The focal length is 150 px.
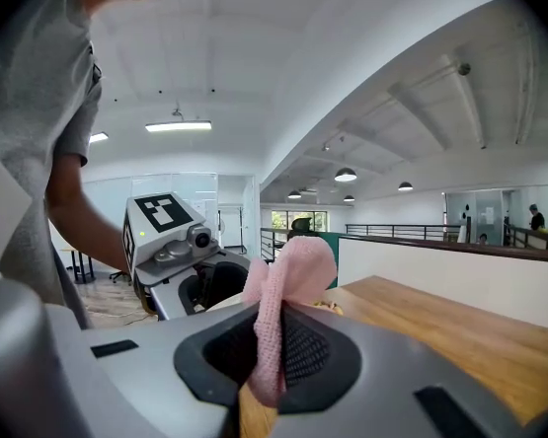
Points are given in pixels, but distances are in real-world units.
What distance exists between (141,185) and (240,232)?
3.334 metres

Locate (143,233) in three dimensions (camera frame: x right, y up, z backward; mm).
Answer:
(-121, -12, -113)

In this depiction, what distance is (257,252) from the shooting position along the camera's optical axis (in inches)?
150.64

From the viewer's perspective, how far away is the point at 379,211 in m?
5.383

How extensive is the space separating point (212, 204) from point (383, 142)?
5.201 metres

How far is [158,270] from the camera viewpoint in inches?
4.73

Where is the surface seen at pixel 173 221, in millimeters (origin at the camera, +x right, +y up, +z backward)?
(-113, -2, -149)

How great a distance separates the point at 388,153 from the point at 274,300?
19.727ft

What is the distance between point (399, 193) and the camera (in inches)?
181.22

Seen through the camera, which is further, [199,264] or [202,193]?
[202,193]

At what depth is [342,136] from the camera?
3.539 metres

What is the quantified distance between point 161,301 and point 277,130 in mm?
3145

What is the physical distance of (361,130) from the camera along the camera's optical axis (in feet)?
11.048

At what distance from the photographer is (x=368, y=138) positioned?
356.3cm

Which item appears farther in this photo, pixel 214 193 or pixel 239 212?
pixel 239 212

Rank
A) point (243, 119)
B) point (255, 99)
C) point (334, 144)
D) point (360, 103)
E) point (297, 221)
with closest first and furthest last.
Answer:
point (360, 103), point (297, 221), point (255, 99), point (243, 119), point (334, 144)

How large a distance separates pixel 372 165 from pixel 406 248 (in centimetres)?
578.1

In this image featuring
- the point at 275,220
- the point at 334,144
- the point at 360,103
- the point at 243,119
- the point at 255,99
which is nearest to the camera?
the point at 360,103

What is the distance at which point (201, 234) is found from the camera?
0.527 feet

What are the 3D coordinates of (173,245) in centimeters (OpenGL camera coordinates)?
(-10.9, -2.7, -14.2)

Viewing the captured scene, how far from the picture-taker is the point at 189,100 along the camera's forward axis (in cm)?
241.1

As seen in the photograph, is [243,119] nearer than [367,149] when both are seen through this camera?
Yes

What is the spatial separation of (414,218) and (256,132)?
5.935m
